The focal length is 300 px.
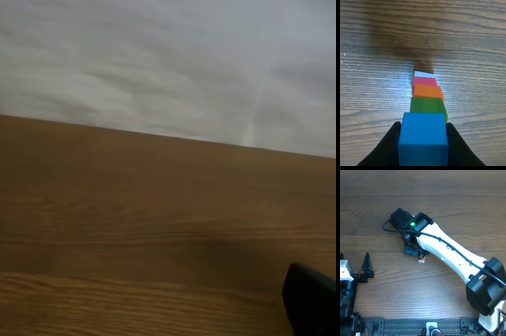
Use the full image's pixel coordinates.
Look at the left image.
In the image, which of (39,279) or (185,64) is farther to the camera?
(185,64)

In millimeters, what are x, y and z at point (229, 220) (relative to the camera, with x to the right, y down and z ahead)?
(84, 74, 434)

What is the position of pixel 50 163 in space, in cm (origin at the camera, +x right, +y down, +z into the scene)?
(-18.9, -0.7, 46.9)

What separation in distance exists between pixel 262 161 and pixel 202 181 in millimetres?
185

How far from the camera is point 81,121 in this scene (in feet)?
2.045

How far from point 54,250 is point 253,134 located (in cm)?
50.2

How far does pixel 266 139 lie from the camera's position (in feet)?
2.270

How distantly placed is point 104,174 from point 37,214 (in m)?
0.134

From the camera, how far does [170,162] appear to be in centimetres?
55.2

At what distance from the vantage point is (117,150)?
554 mm

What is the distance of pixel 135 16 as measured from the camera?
0.534 m

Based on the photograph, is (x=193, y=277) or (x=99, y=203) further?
(x=99, y=203)

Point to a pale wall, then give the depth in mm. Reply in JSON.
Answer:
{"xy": [141, 65], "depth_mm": 579}

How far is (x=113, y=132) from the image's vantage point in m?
0.624

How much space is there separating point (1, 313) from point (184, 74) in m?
0.500

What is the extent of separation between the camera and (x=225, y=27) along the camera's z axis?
56.3 centimetres

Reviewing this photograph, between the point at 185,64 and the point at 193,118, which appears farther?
the point at 193,118

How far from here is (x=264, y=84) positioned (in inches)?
24.65
